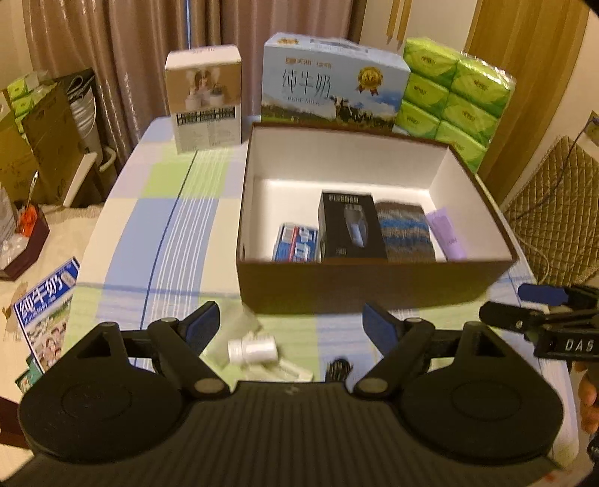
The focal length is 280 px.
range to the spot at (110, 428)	1.5 inches
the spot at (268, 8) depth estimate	37.3 inches
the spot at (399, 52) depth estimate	30.4 inches
